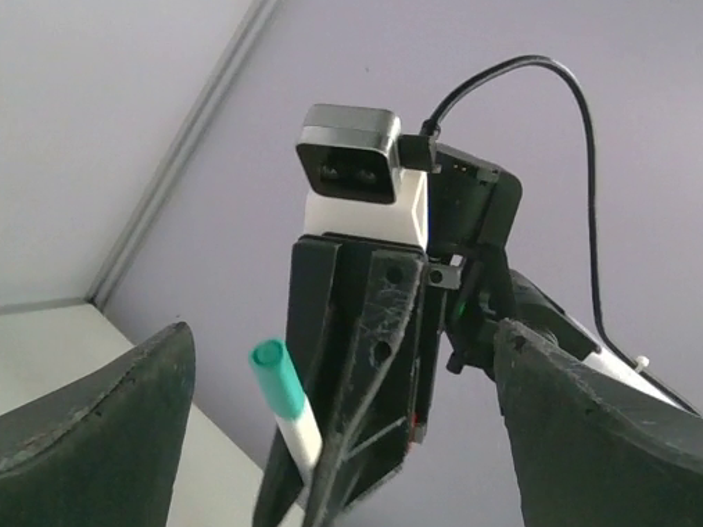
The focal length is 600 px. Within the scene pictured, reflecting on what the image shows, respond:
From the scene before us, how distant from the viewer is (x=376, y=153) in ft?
0.800

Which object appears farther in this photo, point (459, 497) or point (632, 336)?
point (459, 497)

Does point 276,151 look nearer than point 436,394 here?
No

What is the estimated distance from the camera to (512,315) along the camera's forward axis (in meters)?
0.344

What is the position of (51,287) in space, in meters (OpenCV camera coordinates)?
(-0.458, 0.037, 0.906)

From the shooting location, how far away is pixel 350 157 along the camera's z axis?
0.251 metres

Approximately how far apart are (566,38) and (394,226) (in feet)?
2.032

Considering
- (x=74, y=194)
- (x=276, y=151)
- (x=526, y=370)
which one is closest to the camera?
(x=526, y=370)

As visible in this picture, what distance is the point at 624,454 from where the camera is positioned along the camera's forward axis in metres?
0.079

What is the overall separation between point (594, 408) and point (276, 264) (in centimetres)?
83.8

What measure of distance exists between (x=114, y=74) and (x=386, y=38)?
371mm

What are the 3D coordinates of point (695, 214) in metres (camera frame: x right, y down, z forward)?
(0.422, -0.060, 0.727)

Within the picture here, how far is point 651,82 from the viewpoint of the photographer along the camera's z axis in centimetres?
73.8

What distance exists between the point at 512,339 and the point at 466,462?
75.6 cm

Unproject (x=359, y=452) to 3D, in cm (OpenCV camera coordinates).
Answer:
(0.4, 8.0, 25.0)

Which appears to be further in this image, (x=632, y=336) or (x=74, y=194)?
(x=74, y=194)

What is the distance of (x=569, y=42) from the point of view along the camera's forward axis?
30.21 inches

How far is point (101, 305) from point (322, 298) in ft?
2.794

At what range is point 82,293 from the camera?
97.4 cm

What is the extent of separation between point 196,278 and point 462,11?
565 millimetres

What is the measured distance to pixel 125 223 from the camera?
0.954m

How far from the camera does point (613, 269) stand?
0.758 m

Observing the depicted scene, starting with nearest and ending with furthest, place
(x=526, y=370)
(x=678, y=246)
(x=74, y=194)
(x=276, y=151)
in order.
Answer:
(x=526, y=370) → (x=678, y=246) → (x=74, y=194) → (x=276, y=151)
